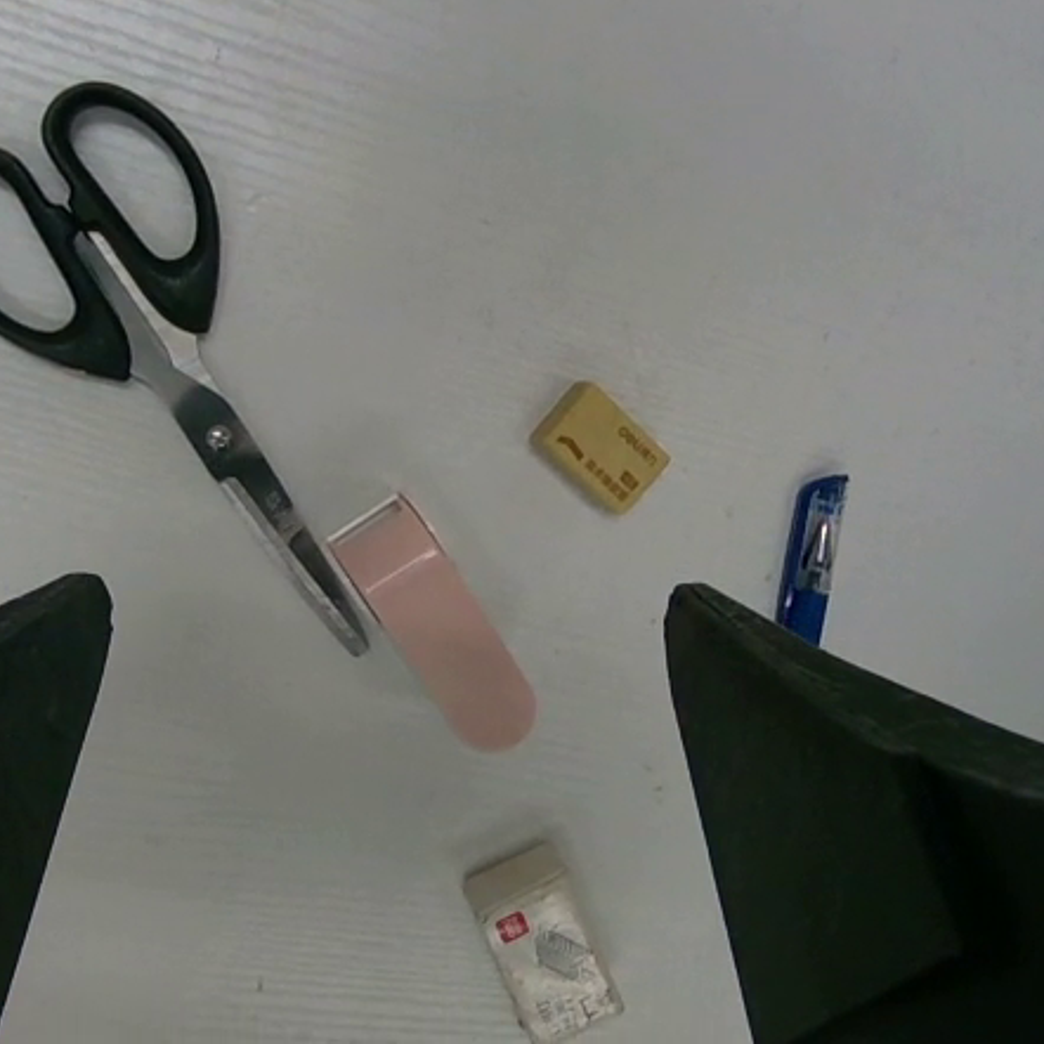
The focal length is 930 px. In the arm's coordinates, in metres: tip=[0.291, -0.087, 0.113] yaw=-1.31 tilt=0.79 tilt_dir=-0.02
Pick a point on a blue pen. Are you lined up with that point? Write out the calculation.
Blue pen: at (820, 499)
Going straight down, the gripper lands at: (296, 508)
Gap right in the picture ≈ 0.155 m
Gap up in the picture ≈ -0.001 m
Picture right, in the arm's axes = (cos(yaw), sin(yaw)) = (cos(-1.31), sin(-1.31)) = (0.258, -0.966)
Picture up, in the arm's axes = (-sin(yaw), cos(yaw)) = (0.966, 0.258)
Move = gap right * picture right + gap up * picture up = 0.155 * (0.258, -0.966) + (-0.001) * (0.966, 0.258) = (0.039, -0.150) m
Goal = tip + move = (0.291, -0.087) + (0.039, -0.150) = (0.330, -0.237) m
Length of the move = sqrt(0.039^2 + (-0.150)^2) = 0.155 m
Lined up (within 0.02 m)? 0.155 >= 0.02, so no
